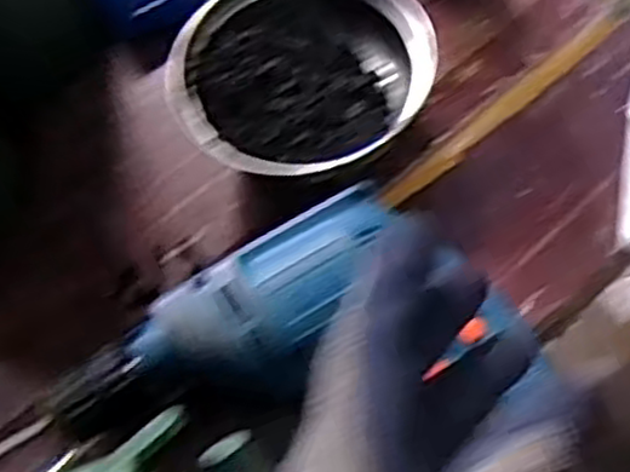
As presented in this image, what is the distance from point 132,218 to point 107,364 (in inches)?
4.91

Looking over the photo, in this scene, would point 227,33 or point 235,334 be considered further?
point 227,33

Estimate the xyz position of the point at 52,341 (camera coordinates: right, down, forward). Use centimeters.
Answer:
(-15.9, 6.6, 54.5)

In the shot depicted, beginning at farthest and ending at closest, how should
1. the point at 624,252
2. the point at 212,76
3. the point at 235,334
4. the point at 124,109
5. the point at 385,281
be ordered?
the point at 124,109 → the point at 212,76 → the point at 624,252 → the point at 235,334 → the point at 385,281

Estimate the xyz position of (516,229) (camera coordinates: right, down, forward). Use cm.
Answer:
(12.5, -0.5, 50.4)

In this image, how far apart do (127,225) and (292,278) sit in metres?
0.156

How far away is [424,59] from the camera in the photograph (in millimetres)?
510

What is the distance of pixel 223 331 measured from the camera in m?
0.433

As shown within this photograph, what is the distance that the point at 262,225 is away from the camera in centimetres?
53.5

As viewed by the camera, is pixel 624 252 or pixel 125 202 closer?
pixel 624 252

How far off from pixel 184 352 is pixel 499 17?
1.085ft

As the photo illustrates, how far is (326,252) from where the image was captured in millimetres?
462

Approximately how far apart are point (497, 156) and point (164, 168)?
220 mm

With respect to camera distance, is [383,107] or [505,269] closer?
[505,269]

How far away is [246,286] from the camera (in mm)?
448

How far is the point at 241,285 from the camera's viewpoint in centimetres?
44.9

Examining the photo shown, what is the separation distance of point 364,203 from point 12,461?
0.829 feet

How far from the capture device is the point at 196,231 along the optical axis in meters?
0.544

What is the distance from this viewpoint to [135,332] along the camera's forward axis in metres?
0.458

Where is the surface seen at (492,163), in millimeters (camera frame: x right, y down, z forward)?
(117, -48, 537)

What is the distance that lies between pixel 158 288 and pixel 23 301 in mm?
88

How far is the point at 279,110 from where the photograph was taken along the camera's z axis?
522mm

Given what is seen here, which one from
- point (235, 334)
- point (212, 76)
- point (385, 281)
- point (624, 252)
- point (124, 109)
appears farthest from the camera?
point (124, 109)
